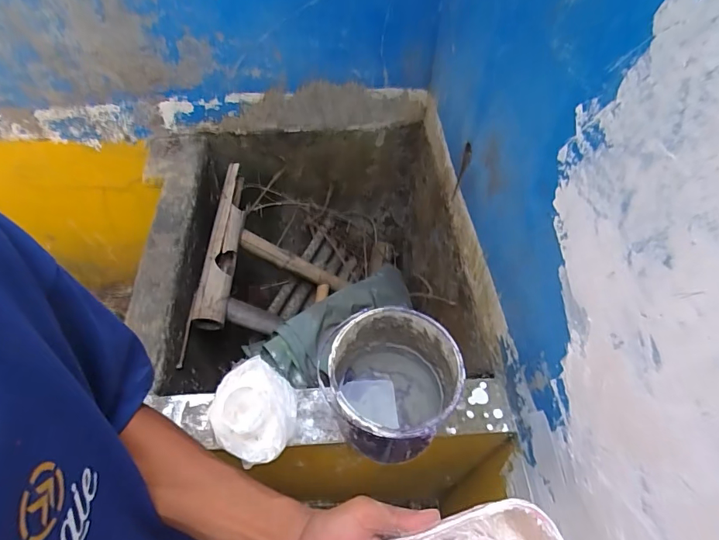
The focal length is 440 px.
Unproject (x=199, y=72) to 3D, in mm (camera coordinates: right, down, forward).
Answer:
(-395, -486, 1029)

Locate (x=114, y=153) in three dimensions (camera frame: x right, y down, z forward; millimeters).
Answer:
(-717, -341, 1212)

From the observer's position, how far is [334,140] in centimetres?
123.5

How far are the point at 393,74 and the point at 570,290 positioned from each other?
77.2 centimetres

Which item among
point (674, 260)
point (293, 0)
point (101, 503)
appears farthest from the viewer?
point (293, 0)

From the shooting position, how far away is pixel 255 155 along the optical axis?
1247mm

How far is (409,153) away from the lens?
131.2 centimetres

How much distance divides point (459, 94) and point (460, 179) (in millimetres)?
197

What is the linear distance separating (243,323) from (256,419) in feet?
1.426

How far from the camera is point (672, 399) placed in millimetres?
411

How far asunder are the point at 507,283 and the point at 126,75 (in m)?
1.001

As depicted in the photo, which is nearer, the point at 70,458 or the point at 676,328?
the point at 70,458

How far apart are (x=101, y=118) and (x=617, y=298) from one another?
122.3 cm

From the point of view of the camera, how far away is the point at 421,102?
1.179m

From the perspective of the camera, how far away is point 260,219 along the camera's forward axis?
4.730ft

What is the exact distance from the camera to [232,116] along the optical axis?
3.739 ft

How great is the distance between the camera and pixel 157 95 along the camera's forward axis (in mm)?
1062

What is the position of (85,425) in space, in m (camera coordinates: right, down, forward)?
(-0.180, 0.101, 0.277)

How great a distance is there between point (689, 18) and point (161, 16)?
0.972 m

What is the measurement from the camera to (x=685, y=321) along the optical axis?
0.388m

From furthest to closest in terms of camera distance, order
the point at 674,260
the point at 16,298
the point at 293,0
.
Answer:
the point at 293,0 > the point at 674,260 > the point at 16,298

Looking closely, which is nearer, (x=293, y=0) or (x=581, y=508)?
(x=581, y=508)

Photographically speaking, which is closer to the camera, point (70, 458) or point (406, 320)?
point (70, 458)
